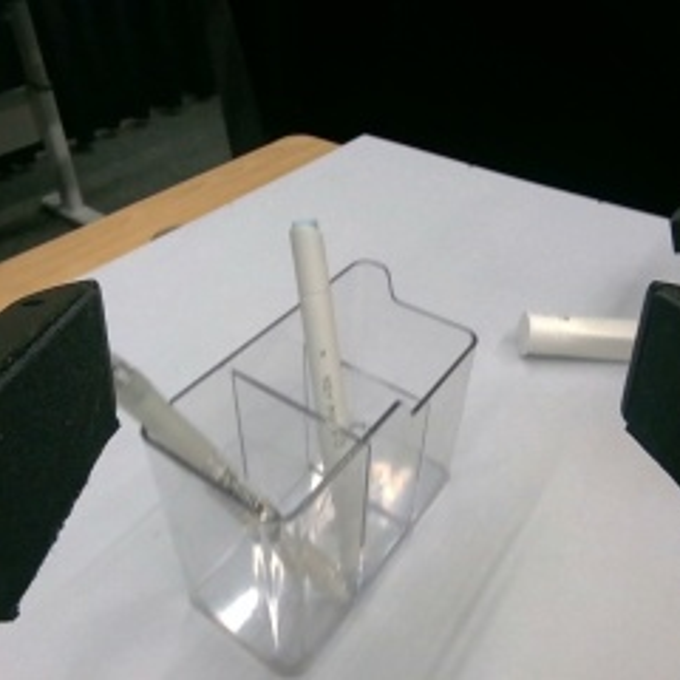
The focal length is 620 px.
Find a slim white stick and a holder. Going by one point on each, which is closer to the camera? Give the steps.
Slim white stick: pixel (553, 335), depth ~ 36.1 cm
Holder: pixel (281, 570), depth ~ 18.5 cm
Comparison: 18.5 < 36.1
Answer: holder
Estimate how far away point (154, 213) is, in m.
0.561
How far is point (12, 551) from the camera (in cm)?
7.0
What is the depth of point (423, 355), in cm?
27.1
